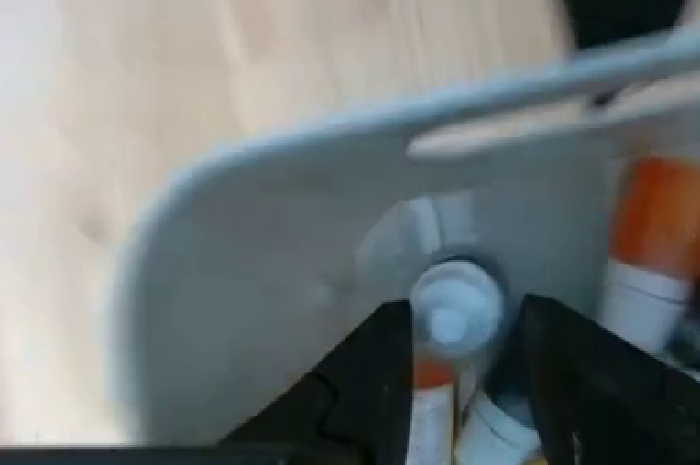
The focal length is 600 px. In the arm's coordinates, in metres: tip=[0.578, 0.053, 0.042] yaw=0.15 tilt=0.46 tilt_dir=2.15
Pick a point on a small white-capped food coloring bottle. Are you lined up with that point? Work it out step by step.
Small white-capped food coloring bottle: pixel (457, 304)
Spot straight below the gripper: (470, 306)
Offset right in the image ≈ -0.003 m
Offset up in the image ≈ 0.000 m
Image right, in the arm's axes = (cos(yaw), sin(yaw)) = (cos(0.15), sin(0.15)) = (0.989, 0.149)
Image up, in the arm's axes = (-sin(yaw), cos(yaw)) = (-0.149, 0.989)
Move = offset right * image right + offset up * image up = -0.003 * (0.989, 0.149) + 0.000 * (-0.149, 0.989) = (-0.003, 0.000) m
Goal = tip + move = (0.578, 0.053) + (-0.003, 0.000) = (0.575, 0.053) m
Distance to move = sqrt((-0.003)^2 + 0.000^2) = 0.003 m
Lined up (within 0.02 m)? 0.003 < 0.02, so yes
